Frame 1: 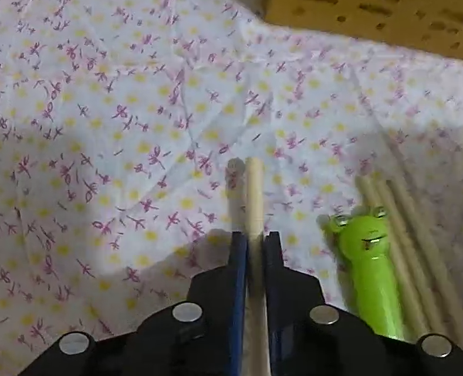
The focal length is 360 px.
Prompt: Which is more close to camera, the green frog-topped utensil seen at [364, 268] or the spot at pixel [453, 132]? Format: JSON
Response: {"value": "green frog-topped utensil seen at [364, 268]"}

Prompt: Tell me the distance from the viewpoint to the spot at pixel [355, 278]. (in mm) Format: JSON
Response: {"value_mm": 126}

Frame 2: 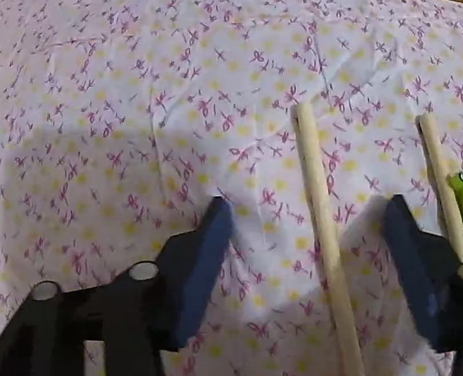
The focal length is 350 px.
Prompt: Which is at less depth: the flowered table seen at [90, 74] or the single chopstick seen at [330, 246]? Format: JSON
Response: {"value": "single chopstick"}

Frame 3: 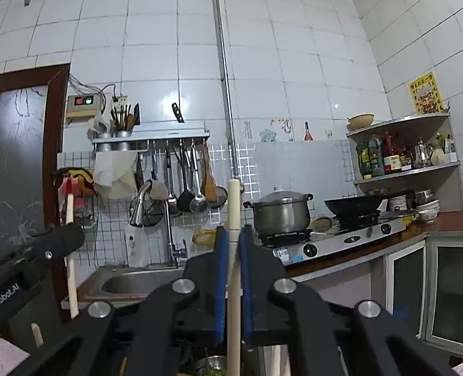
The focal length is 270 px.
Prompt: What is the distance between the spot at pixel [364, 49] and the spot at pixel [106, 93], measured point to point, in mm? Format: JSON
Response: {"value_mm": 1983}

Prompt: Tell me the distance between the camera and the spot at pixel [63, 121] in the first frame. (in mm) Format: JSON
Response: {"value_mm": 141}

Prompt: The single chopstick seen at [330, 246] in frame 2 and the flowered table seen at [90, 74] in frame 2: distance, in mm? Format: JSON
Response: {"value_mm": 136}

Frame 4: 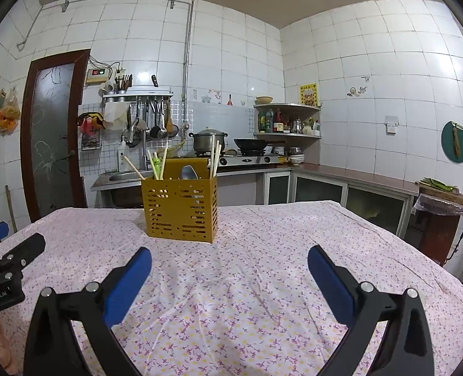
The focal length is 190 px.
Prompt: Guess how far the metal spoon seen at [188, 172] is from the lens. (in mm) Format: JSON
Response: {"value_mm": 415}

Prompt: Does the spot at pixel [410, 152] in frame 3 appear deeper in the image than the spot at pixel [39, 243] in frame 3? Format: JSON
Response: {"value": true}

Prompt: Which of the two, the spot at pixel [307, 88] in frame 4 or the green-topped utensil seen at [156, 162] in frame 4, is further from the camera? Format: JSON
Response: {"value": "spot at pixel [307, 88] in frame 4"}

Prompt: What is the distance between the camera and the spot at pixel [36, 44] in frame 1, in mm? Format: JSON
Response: {"value_mm": 152}

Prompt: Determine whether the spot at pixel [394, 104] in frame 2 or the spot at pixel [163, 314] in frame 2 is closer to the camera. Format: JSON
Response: {"value": "spot at pixel [163, 314] in frame 2"}

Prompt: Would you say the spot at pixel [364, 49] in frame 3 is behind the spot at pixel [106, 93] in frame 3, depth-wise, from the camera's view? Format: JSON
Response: {"value": true}

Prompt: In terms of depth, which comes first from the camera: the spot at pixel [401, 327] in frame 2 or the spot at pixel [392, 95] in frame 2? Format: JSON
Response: {"value": "spot at pixel [401, 327] in frame 2"}

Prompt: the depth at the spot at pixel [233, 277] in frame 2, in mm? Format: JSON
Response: {"value_mm": 120}

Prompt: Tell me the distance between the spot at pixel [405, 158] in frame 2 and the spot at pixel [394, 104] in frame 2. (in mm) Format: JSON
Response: {"value_mm": 25}

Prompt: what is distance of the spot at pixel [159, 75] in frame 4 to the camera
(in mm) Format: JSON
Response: {"value_mm": 1379}

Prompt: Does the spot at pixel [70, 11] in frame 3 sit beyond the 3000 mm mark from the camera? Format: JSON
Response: {"value": false}

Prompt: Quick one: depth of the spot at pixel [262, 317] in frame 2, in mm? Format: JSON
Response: {"value_mm": 114}

